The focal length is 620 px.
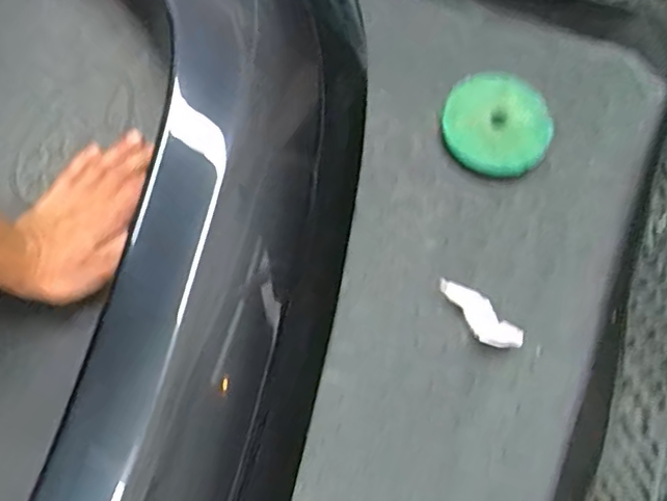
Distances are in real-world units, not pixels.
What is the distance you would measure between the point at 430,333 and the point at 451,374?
37 millimetres

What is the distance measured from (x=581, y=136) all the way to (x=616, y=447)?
0.872 ft

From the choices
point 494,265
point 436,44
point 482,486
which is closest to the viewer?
point 482,486

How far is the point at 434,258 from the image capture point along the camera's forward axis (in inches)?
20.72

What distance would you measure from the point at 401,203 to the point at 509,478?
0.795ft

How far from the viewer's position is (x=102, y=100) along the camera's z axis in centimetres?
55.9

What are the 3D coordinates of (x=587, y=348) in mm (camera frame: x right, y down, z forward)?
(202, 78, 491)

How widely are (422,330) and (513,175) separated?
164 millimetres

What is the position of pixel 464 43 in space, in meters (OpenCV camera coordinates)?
(0.138, -0.218, 0.649)

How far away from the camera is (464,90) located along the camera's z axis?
0.56 metres

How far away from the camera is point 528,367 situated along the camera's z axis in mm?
497

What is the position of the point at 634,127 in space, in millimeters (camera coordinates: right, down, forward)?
(270, -111, 555)

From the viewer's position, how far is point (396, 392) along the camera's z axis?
0.49m

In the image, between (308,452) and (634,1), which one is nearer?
(308,452)

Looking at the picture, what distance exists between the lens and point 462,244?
52.9 cm

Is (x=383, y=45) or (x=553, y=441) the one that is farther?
(x=383, y=45)

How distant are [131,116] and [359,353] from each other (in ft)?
1.00

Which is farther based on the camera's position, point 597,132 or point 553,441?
point 597,132

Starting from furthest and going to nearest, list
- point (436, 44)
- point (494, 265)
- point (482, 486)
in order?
point (436, 44) → point (494, 265) → point (482, 486)

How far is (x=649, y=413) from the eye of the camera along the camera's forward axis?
0.49 meters

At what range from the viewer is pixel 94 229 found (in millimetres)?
481

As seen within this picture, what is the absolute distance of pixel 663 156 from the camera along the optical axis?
22.24 inches

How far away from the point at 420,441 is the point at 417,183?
223 millimetres
